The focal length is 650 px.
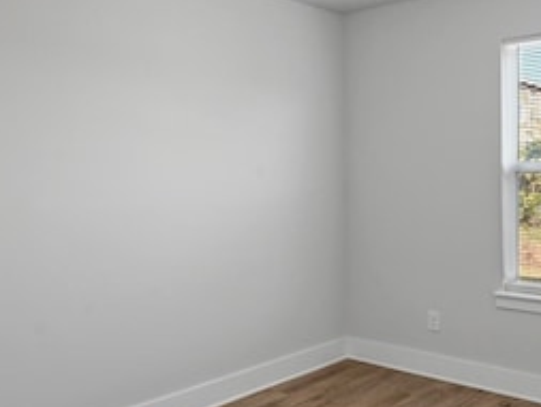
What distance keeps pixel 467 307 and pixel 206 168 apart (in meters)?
1.91

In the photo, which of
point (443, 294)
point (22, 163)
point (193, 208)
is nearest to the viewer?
point (22, 163)

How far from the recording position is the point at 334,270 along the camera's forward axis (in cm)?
478

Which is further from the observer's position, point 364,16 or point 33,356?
point 364,16

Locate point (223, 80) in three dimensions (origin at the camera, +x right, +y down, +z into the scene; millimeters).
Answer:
(-296, -749, 3870)

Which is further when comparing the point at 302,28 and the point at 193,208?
the point at 302,28

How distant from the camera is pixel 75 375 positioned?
122 inches

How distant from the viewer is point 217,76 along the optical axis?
3826 millimetres

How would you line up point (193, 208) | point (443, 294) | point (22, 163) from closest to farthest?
point (22, 163) → point (193, 208) → point (443, 294)

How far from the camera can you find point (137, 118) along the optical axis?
336 cm

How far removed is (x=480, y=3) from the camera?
413cm

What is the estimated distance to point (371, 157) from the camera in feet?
15.4

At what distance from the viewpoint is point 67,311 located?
3056 millimetres

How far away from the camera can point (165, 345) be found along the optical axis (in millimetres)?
3551

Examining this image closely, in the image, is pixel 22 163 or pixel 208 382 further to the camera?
pixel 208 382

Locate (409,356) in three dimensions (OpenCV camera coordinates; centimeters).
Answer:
(93, 104, 455)

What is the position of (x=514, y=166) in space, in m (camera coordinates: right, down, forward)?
(1.50, -0.24, 4.14)

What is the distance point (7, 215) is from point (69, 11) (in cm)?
102

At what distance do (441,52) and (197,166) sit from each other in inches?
72.1

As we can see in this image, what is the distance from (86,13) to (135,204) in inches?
39.3

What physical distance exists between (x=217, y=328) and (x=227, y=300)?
179mm

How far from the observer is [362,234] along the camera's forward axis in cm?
478

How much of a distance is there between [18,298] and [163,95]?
1.32m
